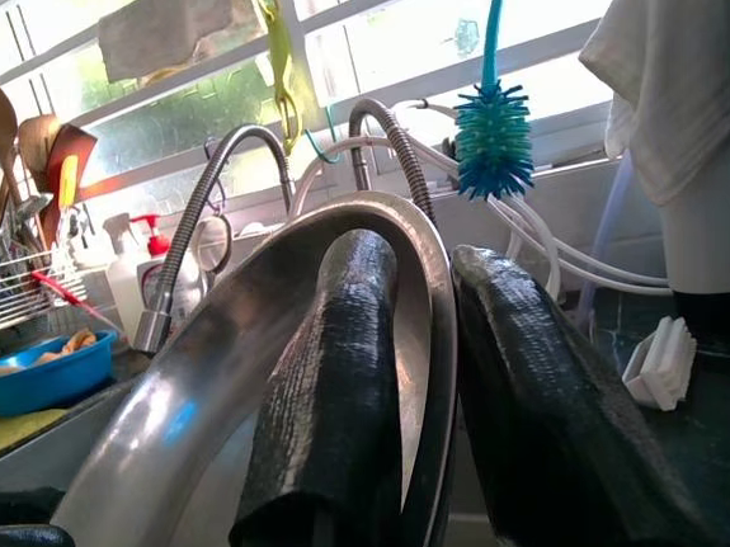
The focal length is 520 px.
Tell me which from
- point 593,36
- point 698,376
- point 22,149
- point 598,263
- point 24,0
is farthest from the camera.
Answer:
point 24,0

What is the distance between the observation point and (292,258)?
0.663 feet

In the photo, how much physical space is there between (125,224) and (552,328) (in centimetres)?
75.6

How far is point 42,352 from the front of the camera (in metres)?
0.692

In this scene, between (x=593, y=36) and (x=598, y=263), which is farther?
(x=598, y=263)

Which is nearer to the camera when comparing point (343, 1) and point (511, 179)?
point (511, 179)

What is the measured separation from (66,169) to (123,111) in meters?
0.119

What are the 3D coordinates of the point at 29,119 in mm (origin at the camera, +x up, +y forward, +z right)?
(224, 736, -488)

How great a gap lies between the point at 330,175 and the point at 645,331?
1.162 ft

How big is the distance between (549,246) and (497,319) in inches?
12.67

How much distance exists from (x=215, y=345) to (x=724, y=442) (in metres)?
0.244

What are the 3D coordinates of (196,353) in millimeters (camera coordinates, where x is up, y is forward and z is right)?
(-35, 223, -74)

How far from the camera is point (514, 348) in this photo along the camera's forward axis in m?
0.066

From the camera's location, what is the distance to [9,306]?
71.2 centimetres

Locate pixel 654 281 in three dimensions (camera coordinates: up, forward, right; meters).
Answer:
(-0.006, 0.395, 0.229)

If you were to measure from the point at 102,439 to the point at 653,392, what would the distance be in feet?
0.898

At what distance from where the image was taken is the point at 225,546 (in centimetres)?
16.7

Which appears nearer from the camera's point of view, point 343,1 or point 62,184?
point 343,1

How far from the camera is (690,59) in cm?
29.9

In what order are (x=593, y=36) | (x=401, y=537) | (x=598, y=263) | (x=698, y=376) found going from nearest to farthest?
(x=401, y=537)
(x=698, y=376)
(x=593, y=36)
(x=598, y=263)

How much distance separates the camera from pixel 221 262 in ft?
2.123

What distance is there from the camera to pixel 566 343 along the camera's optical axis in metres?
0.065

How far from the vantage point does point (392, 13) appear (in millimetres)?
589
